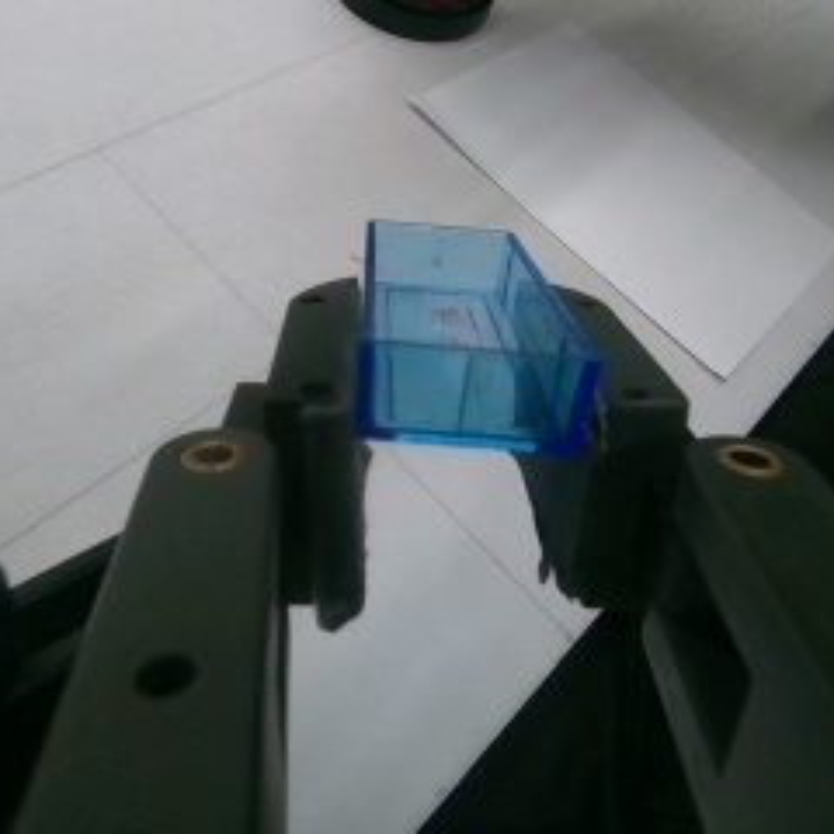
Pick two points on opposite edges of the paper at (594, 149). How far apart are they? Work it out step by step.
Physical size ≈ 14.8 cm
Edge pixels: (490, 59), (782, 311)
Size in pixels = √((782 - 490)² + (311 - 59)²) = 386 px
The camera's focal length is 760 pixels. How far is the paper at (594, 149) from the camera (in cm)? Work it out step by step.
Depth = focal length · physical size / size in pixels = 760 · 14.8 / 386 = 29.1 cm
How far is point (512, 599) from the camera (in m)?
0.194
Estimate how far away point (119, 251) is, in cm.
21.6
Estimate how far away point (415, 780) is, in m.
0.168
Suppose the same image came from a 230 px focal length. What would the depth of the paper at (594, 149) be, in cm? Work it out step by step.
Depth = focal length · physical size / size in pixels = 230 · 14.8 / 386 = 8.8 cm
